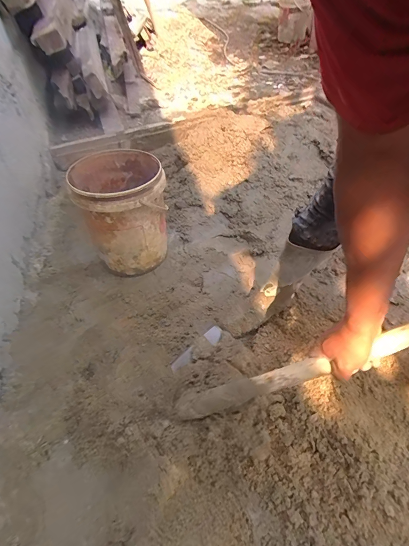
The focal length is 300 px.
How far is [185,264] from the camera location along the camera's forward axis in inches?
45.85

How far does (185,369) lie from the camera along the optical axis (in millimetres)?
711

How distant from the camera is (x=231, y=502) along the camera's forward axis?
2.057 feet

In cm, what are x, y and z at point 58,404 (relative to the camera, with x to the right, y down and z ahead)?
(-38.8, 34.8, 79.3)

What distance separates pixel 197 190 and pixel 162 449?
1.04 meters

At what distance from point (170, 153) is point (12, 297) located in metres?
1.17

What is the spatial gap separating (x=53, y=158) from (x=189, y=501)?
155.8cm

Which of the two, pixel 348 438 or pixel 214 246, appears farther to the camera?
pixel 214 246

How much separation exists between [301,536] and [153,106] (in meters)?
2.42

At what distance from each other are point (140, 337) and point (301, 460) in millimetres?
533

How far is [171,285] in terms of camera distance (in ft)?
3.56

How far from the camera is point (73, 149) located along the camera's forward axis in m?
1.62

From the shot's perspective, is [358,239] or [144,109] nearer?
[358,239]

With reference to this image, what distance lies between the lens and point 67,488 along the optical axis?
0.66 metres

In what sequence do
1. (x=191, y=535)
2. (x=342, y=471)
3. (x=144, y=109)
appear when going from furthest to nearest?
1. (x=144, y=109)
2. (x=342, y=471)
3. (x=191, y=535)

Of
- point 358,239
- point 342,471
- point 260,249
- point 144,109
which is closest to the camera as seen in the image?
point 358,239

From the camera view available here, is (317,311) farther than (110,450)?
Yes

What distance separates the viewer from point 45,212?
1.24 metres

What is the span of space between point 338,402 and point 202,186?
998mm

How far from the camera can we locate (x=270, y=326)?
933 millimetres

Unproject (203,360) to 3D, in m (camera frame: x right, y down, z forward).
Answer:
(-0.002, 0.215, 0.729)

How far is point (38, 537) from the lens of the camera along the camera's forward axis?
1.931 ft

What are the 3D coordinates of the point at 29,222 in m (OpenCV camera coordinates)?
(-0.644, -0.186, 1.099)
